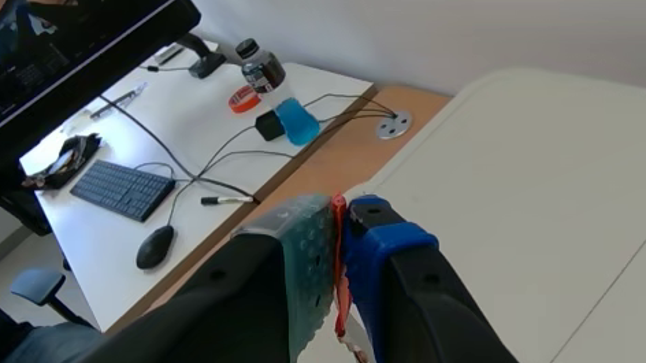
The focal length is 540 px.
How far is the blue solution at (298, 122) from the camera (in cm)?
106.8
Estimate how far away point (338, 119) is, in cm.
107.6
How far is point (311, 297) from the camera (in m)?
0.118
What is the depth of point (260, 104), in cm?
125.9
